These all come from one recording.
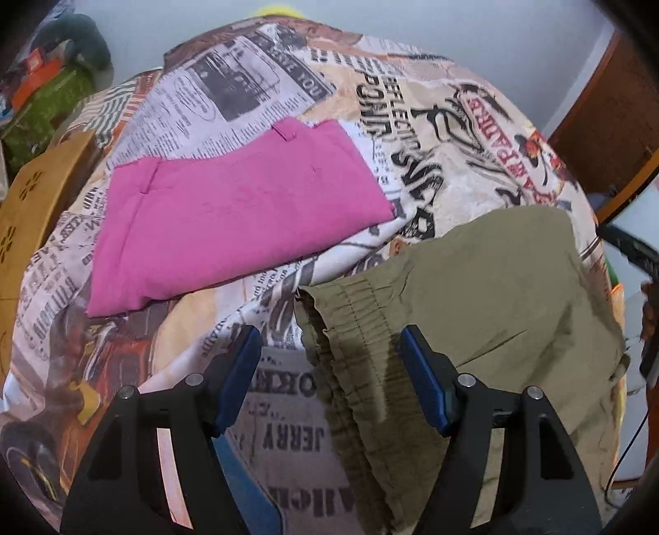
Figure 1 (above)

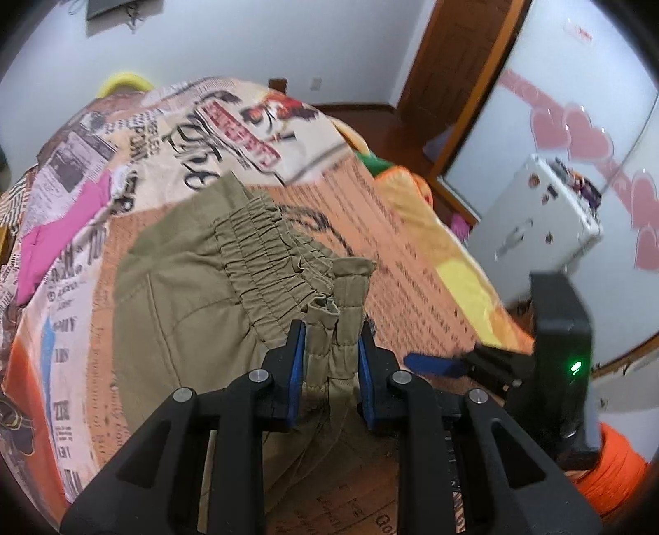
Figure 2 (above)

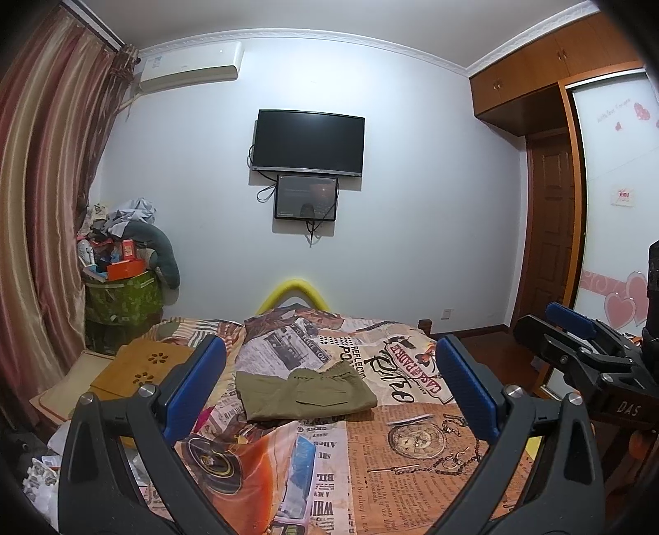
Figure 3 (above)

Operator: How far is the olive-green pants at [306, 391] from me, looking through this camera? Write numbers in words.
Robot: fifty-five centimetres
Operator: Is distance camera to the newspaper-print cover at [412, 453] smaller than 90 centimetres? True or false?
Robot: true
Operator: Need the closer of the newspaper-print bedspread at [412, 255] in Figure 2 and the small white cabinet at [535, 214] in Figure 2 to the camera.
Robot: the newspaper-print bedspread
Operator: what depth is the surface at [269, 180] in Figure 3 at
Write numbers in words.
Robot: one hundred fifty-nine centimetres
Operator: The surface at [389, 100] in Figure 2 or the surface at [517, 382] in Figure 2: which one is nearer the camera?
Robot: the surface at [517, 382] in Figure 2
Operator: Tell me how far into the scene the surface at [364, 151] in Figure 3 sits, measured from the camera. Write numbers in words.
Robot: one hundred sixty-five centimetres
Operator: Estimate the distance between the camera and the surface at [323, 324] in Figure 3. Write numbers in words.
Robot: ninety-six centimetres
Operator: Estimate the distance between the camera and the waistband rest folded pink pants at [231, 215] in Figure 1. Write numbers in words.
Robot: seventeen centimetres
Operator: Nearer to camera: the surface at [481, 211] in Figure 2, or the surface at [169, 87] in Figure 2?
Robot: the surface at [169, 87] in Figure 2
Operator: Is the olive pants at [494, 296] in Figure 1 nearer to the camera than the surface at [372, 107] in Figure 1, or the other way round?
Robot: the olive pants at [494, 296] in Figure 1
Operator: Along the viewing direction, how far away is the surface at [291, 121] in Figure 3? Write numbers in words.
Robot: one hundred forty-seven centimetres
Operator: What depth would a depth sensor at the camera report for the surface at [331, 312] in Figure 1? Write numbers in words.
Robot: thirteen centimetres
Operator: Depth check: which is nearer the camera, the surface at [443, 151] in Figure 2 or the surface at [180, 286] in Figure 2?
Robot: the surface at [180, 286] in Figure 2
